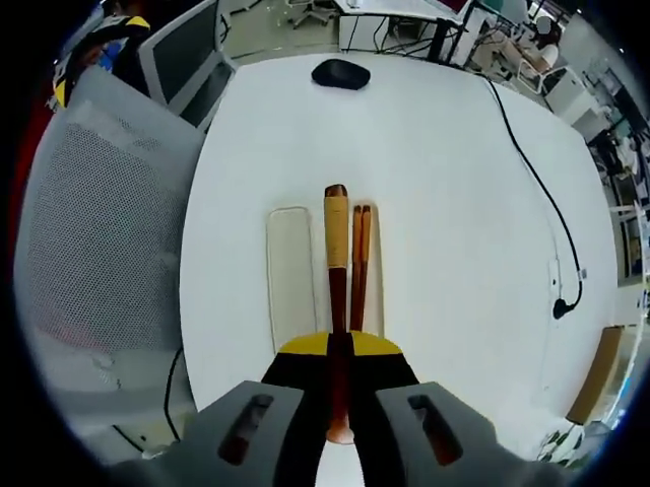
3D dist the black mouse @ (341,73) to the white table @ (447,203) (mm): 263
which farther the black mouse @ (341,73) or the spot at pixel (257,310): black mouse @ (341,73)
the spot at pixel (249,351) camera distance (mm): 209
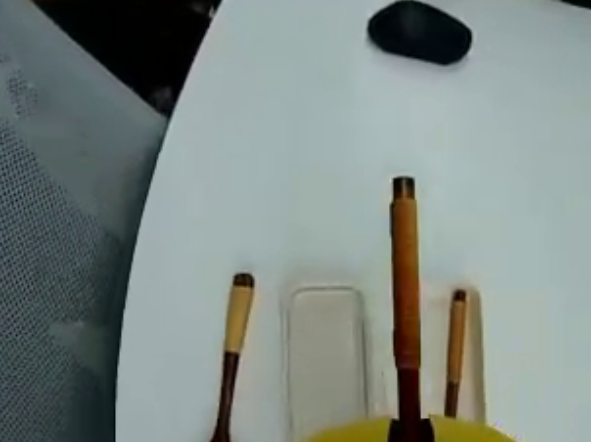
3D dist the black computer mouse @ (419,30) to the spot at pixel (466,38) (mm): 45
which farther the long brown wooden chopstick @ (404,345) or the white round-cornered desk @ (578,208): white round-cornered desk
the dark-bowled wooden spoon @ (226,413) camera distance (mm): 253
